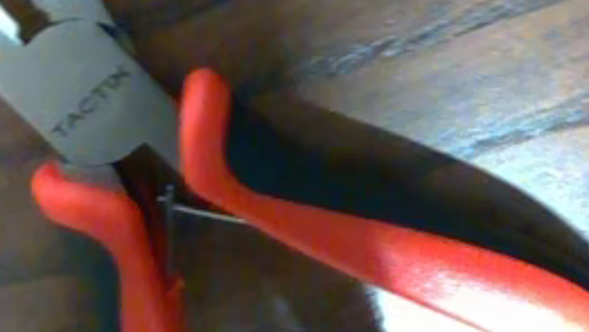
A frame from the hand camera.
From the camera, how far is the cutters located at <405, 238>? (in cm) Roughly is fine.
Roughly 9 cm.
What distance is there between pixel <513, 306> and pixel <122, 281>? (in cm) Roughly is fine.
I'd say 5 cm.
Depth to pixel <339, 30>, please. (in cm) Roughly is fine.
8 cm, roughly.
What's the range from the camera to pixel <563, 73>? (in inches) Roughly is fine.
About 3 in.
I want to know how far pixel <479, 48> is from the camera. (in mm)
About 87 mm.
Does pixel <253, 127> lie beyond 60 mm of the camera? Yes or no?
yes
